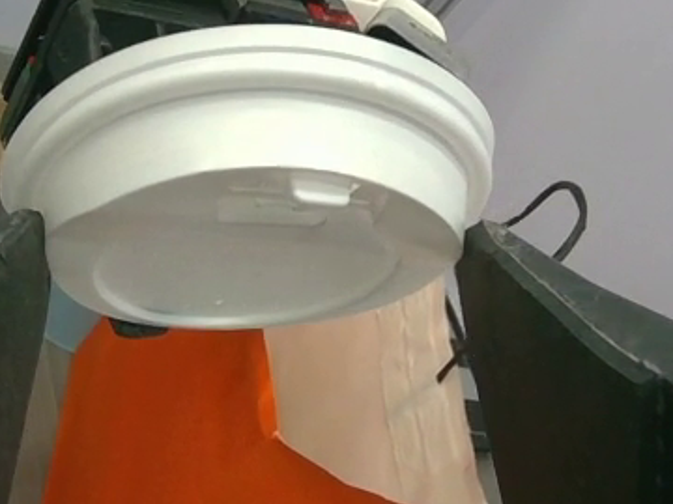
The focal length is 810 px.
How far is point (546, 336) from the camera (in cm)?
10.3
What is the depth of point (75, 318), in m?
0.610
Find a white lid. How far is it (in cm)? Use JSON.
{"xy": [249, 163], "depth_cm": 11.7}
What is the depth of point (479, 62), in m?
0.972
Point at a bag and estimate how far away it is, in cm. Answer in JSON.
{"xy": [266, 448], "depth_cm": 29.9}
